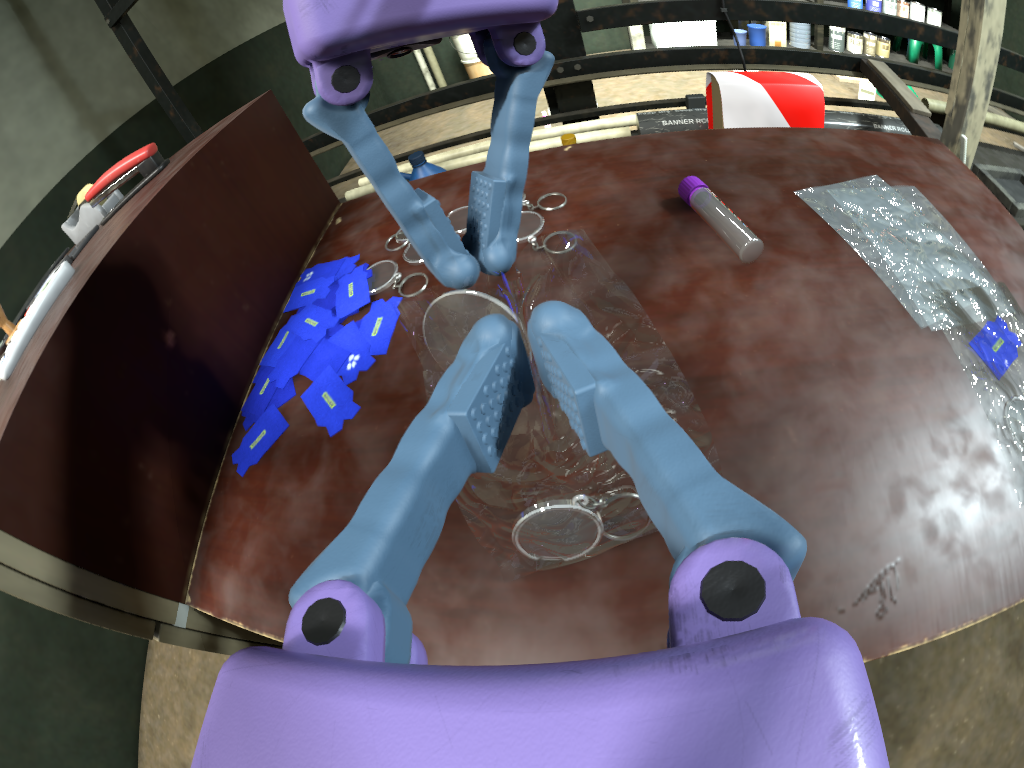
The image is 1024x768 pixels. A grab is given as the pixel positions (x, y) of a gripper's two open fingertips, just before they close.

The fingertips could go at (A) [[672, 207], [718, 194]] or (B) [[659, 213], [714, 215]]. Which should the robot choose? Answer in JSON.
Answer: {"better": "A", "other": "slips"}

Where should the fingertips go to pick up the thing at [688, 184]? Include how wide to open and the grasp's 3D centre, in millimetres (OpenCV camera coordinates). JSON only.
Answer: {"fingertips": [[668, 199], [721, 202]], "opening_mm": 51, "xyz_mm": [170, -170, 360]}

